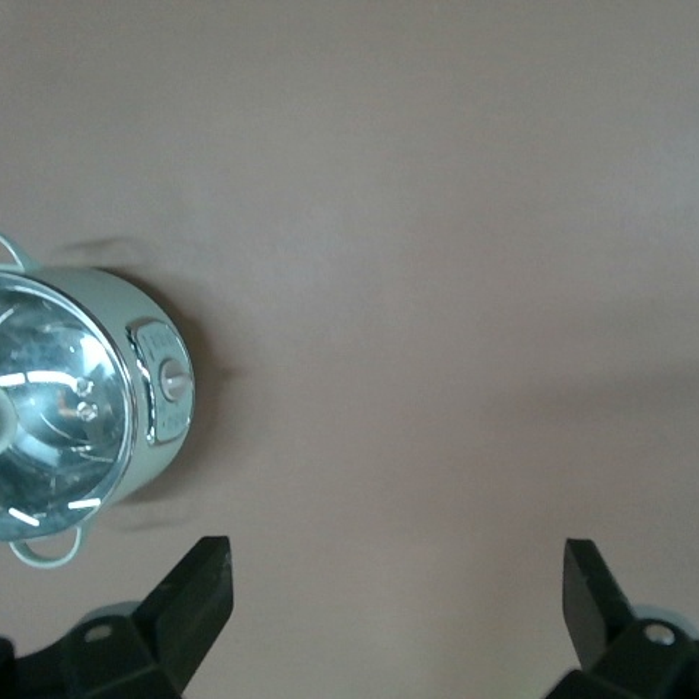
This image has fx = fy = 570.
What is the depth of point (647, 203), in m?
0.59
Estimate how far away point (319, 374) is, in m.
0.62
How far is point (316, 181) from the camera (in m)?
0.59
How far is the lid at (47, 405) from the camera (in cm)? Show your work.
Real span: about 22.3 cm
Opposite edges: (47, 287), (47, 533)
Apparent span = 533 - 287 = 246 px
Depth = focal length * real span / apparent span = 570 * 22.3 / 246 = 51.7 cm
